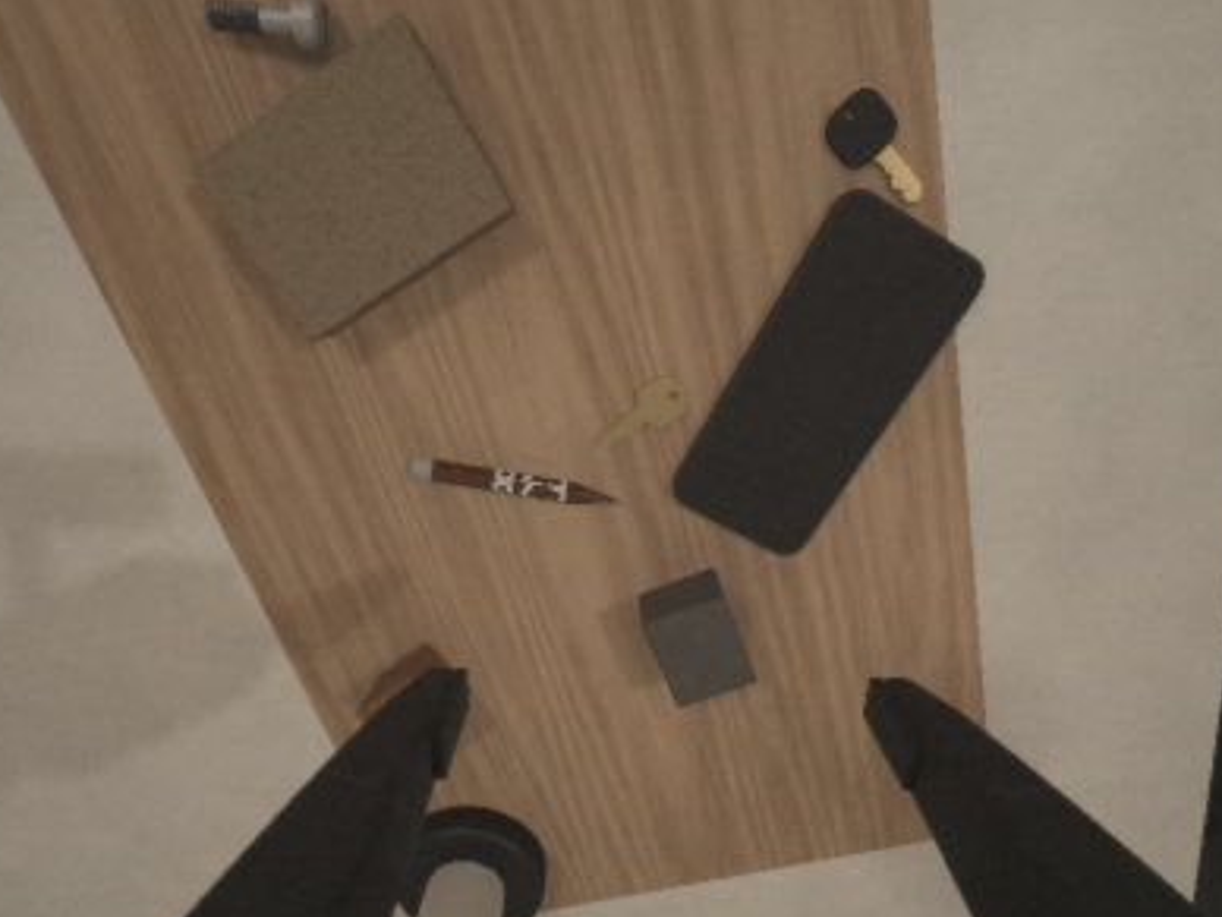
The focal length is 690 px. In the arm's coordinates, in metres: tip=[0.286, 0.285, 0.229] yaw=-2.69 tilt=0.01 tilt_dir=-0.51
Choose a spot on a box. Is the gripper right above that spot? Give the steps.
Box: at (357, 181)
Where the gripper would land: (637, 424)
Offset right in the image ≈ -0.109 m
Offset up in the image ≈ 0.094 m
Image right, in the arm's axes = (cos(yaw), sin(yaw)) = (cos(-2.69), sin(-2.69)) = (-0.900, -0.436)
Image up, in the arm's axes = (-sin(yaw), cos(yaw)) = (0.436, -0.900)
Move = offset right × image right + offset up × image up = -0.109 × (-0.900, -0.436) + 0.094 × (0.436, -0.900) = (0.139, -0.037) m
Target = tip + move = (0.286, 0.285) + (0.139, -0.037) = (0.425, 0.248) m
Length of the move = √(0.139² + (-0.037)²) = 0.144 m
Lined up (within 0.02 m)? 0.144 ≥ 0.02, so no
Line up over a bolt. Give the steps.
Bolt: at (278, 20)
Where the gripper would land: (637, 424)
Offset right in the image ≈ -0.135 m
Offset up in the image ≈ 0.146 m
Image right, in the arm's axes = (cos(yaw), sin(yaw)) = (cos(-2.69), sin(-2.69)) = (-0.900, -0.436)
Image up, in the arm's axes = (-sin(yaw), cos(yaw)) = (0.436, -0.900)
Move = offset right × image right + offset up × image up = -0.135 × (-0.900, -0.436) + 0.146 × (0.436, -0.900) = (0.185, -0.073) m
Target = tip + move = (0.286, 0.285) + (0.185, -0.073) = (0.471, 0.212) m
Length of the move = √(0.185² + (-0.073)²) = 0.199 m
Lined up already (within 0.02 m)? 0.199 ≥ 0.02, so no
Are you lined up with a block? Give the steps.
Block: at (694, 638)
Where the gripper would land: (637, 424)
Offset right in the image ≈ 0.028 m
Offset up in the image ≈ -0.090 m
Image right, in the arm's axes = (cos(yaw), sin(yaw)) = (cos(-2.69), sin(-2.69)) = (-0.900, -0.436)
Image up, in the arm's axes = (-sin(yaw), cos(yaw)) = (0.436, -0.900)
Move = offset right × image right + offset up × image up = 0.028 × (-0.900, -0.436) + (-0.090) × (0.436, -0.900) = (-0.064, 0.069) m
Target = tip + move = (0.286, 0.285) + (-0.064, 0.069) = (0.222, 0.354) m
Length of the move = √((-0.064)² + 0.069²) = 0.094 m
Lined up (within 0.02 m)? 0.094 ≥ 0.02, so no
